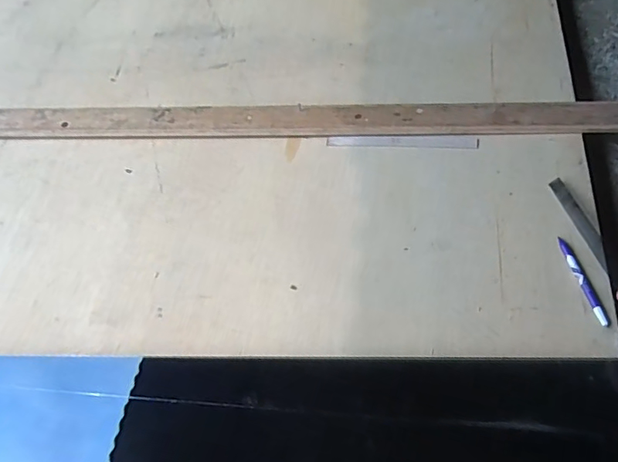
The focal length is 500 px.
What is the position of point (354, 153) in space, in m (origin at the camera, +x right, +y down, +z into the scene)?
(0.075, -0.116, 0.758)

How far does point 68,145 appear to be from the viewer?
0.893 metres

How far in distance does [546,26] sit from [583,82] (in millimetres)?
124

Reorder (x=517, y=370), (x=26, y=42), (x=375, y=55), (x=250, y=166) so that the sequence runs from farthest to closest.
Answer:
(x=26, y=42), (x=375, y=55), (x=250, y=166), (x=517, y=370)

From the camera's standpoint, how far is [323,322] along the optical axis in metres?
0.622

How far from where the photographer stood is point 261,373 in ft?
1.869

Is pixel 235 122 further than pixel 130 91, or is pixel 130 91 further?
pixel 130 91

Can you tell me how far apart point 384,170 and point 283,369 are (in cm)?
32.5

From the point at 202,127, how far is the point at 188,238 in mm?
200

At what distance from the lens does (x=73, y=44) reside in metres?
1.061

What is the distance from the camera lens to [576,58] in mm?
763

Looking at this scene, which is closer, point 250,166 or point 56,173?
point 250,166

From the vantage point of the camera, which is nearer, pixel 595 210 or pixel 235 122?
pixel 595 210

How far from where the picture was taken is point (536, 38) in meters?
0.801

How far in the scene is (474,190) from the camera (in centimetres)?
66.8

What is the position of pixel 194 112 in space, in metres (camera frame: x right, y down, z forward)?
(-0.173, -0.189, 0.863)

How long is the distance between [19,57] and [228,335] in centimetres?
74.0

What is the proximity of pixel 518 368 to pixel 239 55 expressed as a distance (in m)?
0.726

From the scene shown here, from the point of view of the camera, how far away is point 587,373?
48.3 cm

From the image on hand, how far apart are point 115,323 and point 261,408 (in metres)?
0.249

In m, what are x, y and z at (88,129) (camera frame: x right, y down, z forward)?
(-0.340, -0.161, 0.897)

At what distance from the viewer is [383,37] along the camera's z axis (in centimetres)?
88.9

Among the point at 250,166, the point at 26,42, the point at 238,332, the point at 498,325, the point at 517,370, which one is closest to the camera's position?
the point at 517,370
